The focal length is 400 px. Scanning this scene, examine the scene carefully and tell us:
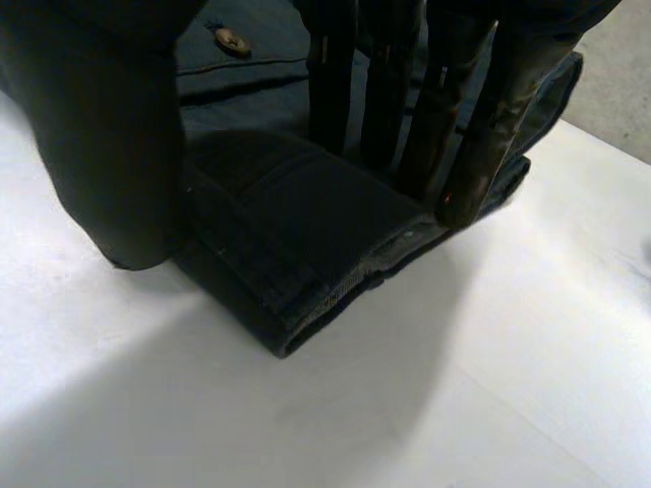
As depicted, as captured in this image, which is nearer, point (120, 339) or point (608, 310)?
point (120, 339)

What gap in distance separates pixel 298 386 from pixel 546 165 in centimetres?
30.8

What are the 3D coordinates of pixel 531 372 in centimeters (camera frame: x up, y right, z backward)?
(-4.3, 6.9, -13.0)

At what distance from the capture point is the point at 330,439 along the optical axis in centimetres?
9.1

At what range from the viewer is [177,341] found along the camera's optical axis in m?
0.096

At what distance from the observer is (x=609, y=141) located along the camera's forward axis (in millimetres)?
522

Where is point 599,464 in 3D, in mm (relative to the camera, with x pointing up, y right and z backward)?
(-63, 78, -111)

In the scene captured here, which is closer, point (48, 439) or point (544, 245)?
point (48, 439)

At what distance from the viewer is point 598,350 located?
15.2 centimetres

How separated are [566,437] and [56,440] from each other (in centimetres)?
12.8

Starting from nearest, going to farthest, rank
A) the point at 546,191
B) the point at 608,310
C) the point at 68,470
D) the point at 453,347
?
1. the point at 68,470
2. the point at 453,347
3. the point at 608,310
4. the point at 546,191

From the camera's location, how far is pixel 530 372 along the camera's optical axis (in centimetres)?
13.0

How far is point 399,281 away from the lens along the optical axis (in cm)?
14.3

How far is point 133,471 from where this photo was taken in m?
0.074

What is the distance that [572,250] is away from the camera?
0.213m

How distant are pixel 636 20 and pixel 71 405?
64.1 centimetres

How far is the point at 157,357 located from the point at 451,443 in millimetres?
75

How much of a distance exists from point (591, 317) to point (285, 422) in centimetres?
14.6

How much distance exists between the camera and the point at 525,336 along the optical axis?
144 millimetres

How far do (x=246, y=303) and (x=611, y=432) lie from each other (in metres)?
0.118

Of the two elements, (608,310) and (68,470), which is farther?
(608,310)

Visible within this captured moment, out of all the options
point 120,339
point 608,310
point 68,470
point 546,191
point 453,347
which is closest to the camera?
point 68,470

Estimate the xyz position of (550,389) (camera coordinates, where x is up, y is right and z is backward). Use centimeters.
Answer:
(-4.8, 7.3, -12.7)
